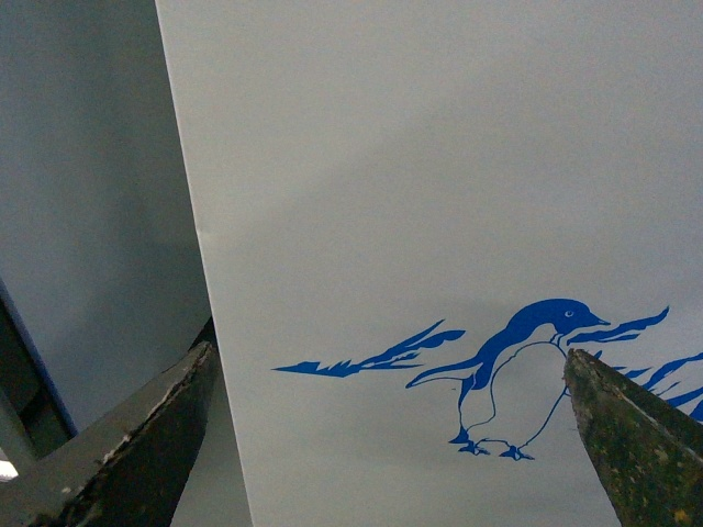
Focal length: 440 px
The fridge at pixel x=439, y=165 — how far ahead of the fingertips along the approach axis (mm)? Tell me briefly. -> The fridge at pixel x=439, y=165: 110 millimetres.
Horizontally speaking, is the fridge at pixel x=439, y=165 right of the tool tip? -> yes
up or down in the picture so the gripper points at the fridge at pixel x=439, y=165
Tell me briefly. -> Up.
